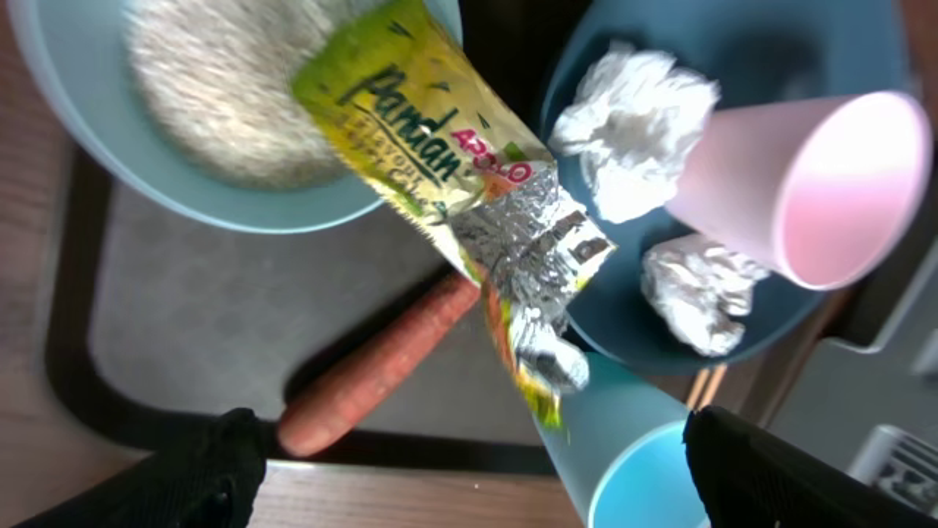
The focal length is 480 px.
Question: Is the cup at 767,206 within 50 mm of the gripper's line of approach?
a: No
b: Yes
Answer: a

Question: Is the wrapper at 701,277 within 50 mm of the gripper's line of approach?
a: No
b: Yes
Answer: a

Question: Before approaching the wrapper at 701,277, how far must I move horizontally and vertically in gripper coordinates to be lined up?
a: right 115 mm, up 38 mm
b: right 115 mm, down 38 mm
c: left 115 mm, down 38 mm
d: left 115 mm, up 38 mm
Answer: b

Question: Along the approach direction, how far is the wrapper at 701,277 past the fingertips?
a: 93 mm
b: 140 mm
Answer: b

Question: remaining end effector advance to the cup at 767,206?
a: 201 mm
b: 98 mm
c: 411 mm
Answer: b

